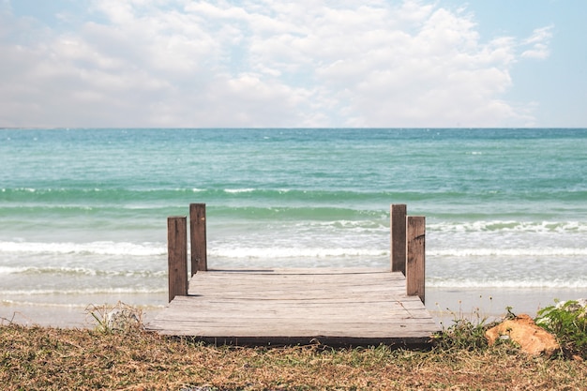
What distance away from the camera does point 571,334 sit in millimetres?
5926

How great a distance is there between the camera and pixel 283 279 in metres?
7.55

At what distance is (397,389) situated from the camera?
4.68m

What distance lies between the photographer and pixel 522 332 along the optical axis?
231 inches

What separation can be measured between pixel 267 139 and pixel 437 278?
6219 centimetres

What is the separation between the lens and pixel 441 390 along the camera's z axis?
15.4 ft

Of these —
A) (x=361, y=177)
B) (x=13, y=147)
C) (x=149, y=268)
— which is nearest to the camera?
(x=149, y=268)

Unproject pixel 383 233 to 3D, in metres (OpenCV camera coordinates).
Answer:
(2.31, 0.96, 15.27)

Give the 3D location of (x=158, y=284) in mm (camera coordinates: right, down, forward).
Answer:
(-2372, 1559, 10492)

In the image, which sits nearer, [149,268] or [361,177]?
[149,268]

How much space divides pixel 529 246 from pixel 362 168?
2123 cm

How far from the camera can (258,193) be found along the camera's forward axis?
957 inches

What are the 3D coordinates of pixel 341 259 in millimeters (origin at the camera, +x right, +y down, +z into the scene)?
(991, 1309, 12305)

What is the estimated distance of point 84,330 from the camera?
21.0 ft

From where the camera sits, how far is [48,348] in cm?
543

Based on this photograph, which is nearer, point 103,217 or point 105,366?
point 105,366

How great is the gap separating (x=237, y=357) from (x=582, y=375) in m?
2.98

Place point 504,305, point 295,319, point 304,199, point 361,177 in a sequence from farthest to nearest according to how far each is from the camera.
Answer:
point 361,177 > point 304,199 > point 504,305 > point 295,319

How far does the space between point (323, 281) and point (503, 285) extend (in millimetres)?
4148

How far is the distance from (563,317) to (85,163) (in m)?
36.5

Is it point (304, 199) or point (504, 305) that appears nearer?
point (504, 305)

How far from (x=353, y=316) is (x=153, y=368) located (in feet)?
6.97

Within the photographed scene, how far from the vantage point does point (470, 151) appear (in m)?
46.9
